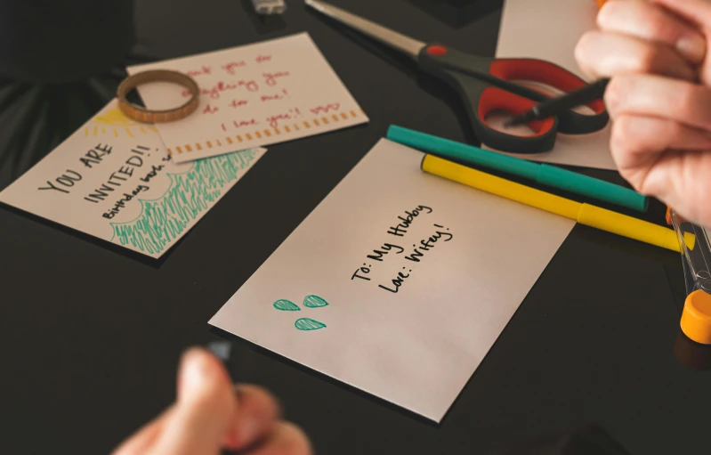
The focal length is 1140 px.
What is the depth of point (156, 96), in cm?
72.5
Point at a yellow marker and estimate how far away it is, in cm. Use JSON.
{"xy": [555, 203], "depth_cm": 65.2}
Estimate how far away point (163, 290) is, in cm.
60.6
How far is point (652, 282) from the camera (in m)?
0.619
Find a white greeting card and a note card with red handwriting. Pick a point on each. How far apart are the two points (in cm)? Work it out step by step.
White greeting card: at (397, 280), depth ~ 61.3 cm
Note card with red handwriting: at (253, 97), depth ~ 73.3 cm
Offset across the image ~ 14.2 cm
Depth offset = 73.3 - 61.3 = 12.0 cm
Straight-line distance = sqrt(offset across the image**2 + depth offset**2) = sqrt(14.2**2 + 12.0**2) = 18.6 cm
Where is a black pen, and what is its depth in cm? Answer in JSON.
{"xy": [561, 103], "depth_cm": 56.3}
